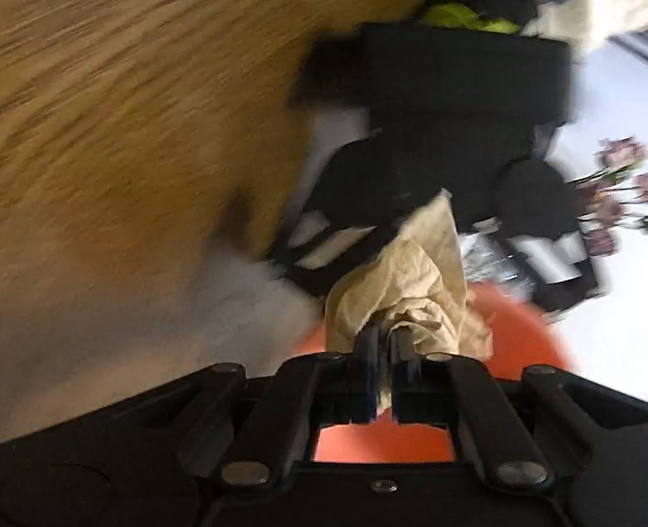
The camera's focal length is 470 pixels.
I'd like the distance from the camera to pixel (73, 485).
A) 2.9 inches B) 6.0 inches C) 2.0 inches D) 4.2 inches
C
If you measured from the camera, would pixel (442, 56) or pixel (78, 202) be closer?
A) pixel (442, 56) B) pixel (78, 202)
B
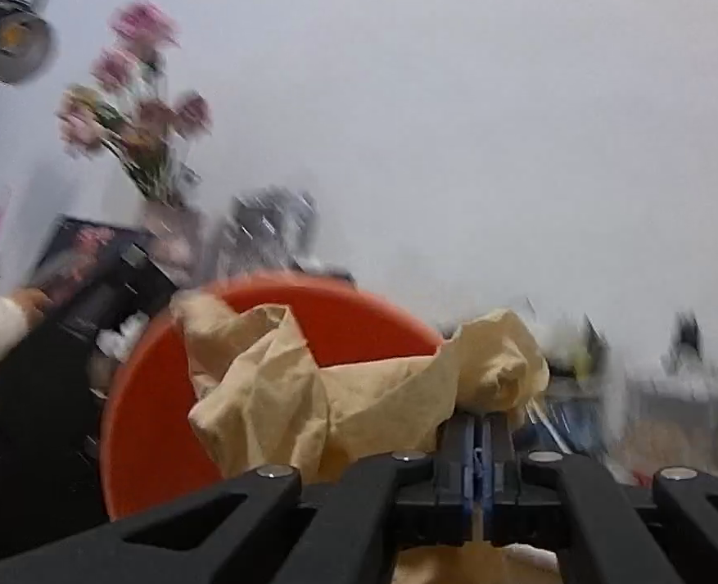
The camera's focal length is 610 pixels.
I'd like the distance from the camera to pixel (390, 196).
A) 19.8 inches B) 36.3 inches
B
If you measured from the camera, would pixel (566, 259) or pixel (258, 546) be closer?
A) pixel (258, 546) B) pixel (566, 259)
A
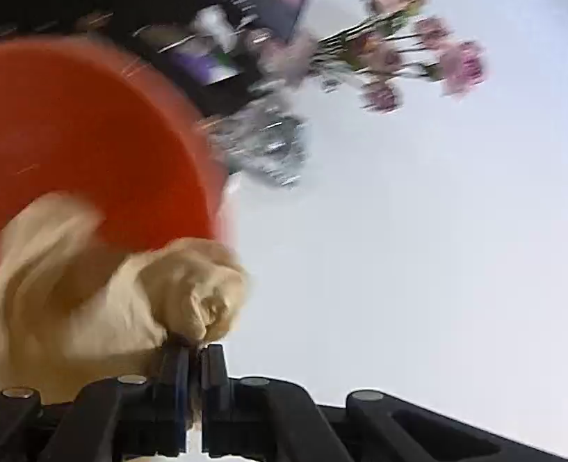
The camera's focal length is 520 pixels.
I'd like the distance from the camera to pixel (494, 101).
A) 53.3 inches B) 33.1 inches
A
If you measured from the camera, would pixel (530, 141) or pixel (407, 355) be closer?
A) pixel (530, 141) B) pixel (407, 355)
B
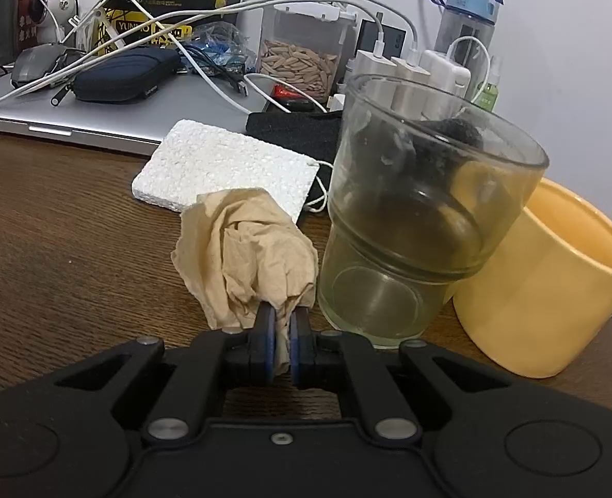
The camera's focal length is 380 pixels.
I'd like the distance from the camera to pixel (112, 232).
A) 4.0 inches B) 1.1 inches C) 2.1 inches D) 7.8 inches
D
If you measured from the camera, would pixel (319, 92) or pixel (403, 167) be closer?
A) pixel (319, 92) B) pixel (403, 167)
B
